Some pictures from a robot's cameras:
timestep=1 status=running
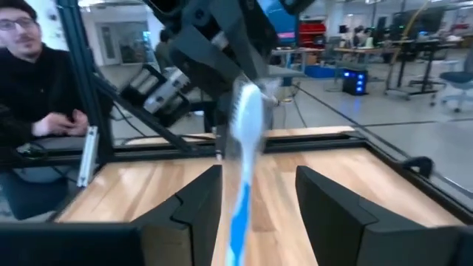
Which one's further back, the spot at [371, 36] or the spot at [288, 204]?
the spot at [371, 36]
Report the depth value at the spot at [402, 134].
9.6 feet
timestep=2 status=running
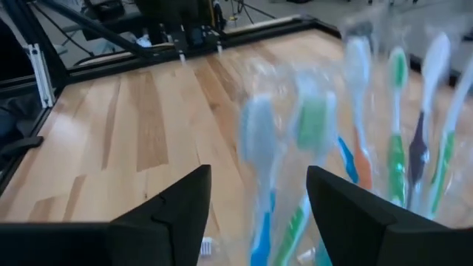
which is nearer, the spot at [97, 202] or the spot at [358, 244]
the spot at [358, 244]
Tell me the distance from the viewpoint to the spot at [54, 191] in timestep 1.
3.5 feet
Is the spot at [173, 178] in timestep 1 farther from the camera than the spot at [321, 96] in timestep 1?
nope
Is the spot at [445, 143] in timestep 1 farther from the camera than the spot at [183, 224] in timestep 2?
yep
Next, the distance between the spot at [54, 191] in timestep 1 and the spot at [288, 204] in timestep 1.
3.7 feet
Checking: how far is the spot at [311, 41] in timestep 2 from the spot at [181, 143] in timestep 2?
1.6 feet
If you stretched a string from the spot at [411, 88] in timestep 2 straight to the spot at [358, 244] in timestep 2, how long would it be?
1.5 feet
